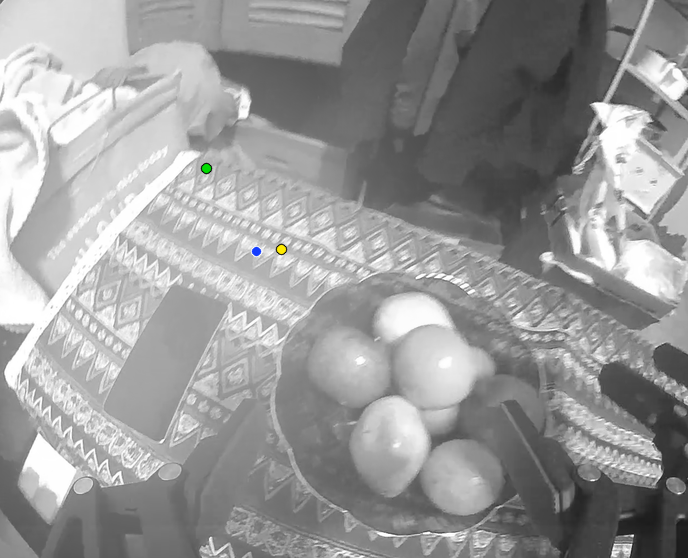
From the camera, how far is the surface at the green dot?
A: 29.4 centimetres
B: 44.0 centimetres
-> B
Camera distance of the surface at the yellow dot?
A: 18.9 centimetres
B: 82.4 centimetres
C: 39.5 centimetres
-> C
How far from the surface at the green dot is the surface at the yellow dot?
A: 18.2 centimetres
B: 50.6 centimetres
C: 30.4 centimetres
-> A
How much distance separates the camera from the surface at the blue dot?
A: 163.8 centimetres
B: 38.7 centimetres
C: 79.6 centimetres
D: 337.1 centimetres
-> B
